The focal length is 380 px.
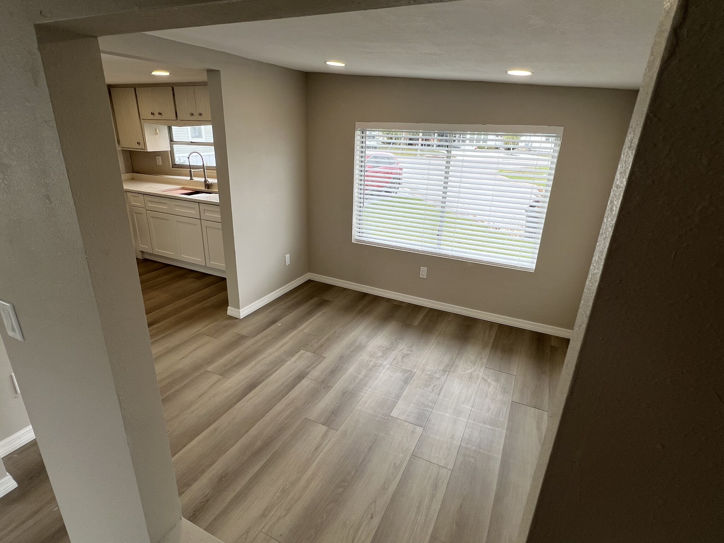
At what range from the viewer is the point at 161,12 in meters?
0.64

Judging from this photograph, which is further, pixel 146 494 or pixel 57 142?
pixel 146 494

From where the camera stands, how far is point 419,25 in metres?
1.34

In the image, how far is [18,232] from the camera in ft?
3.25

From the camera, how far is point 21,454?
2113 mm

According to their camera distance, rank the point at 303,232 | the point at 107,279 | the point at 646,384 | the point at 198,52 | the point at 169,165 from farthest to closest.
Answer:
the point at 169,165, the point at 303,232, the point at 198,52, the point at 107,279, the point at 646,384

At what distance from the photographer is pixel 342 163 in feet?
12.7

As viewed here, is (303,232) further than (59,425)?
Yes

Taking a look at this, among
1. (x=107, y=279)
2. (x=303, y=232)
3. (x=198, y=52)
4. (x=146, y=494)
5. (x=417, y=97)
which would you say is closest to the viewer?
(x=107, y=279)

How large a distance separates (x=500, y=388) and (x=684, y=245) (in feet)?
8.48

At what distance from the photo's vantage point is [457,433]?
235 cm

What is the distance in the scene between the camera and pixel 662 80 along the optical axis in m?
0.39

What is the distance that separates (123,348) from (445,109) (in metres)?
3.09

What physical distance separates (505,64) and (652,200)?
1963 millimetres

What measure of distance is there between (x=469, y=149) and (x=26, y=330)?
3174 millimetres

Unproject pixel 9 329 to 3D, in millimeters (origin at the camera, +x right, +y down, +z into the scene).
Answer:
(-1090, 180, 1179)

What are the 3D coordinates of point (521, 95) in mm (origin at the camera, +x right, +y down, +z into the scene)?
(1260, -1389, 3014)

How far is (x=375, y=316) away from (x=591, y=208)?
80.8 inches

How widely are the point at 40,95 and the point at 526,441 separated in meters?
2.65

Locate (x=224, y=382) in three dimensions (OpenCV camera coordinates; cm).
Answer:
(-98, 79, 270)

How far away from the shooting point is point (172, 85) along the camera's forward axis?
14.2ft

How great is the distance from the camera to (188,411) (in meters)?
2.43
